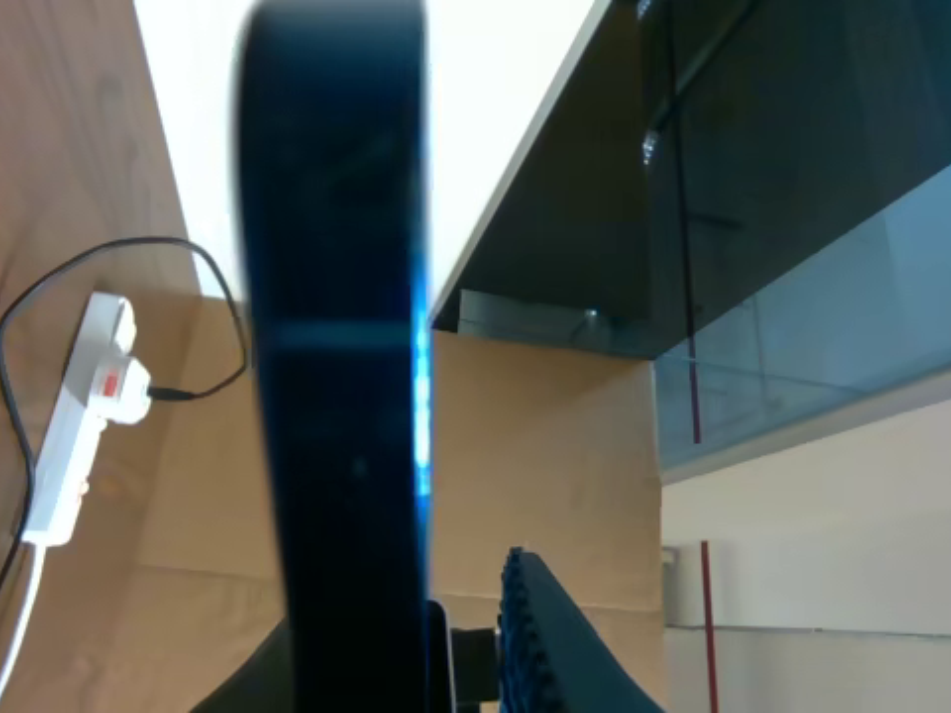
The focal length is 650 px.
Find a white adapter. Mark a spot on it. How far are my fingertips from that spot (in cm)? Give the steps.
Where the fingertips would meet: pixel (440, 584), depth ~ 9.5 cm
White adapter: pixel (105, 397), depth ~ 50.7 cm
Ahead = object depth - fingertip depth = 50.7 - 9.5 = 41.2 cm
Right of the fingertips ~ -26.9 cm
Down from the fingertips ~ -0.2 cm
Straight-line distance = sqrt(ahead**2 + right**2 + down**2) = sqrt(41.2**2 + (-26.9)**2 + (-0.2)**2) = 49.2 cm
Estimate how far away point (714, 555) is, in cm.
303.7
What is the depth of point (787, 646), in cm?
264.9
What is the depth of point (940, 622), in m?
1.962
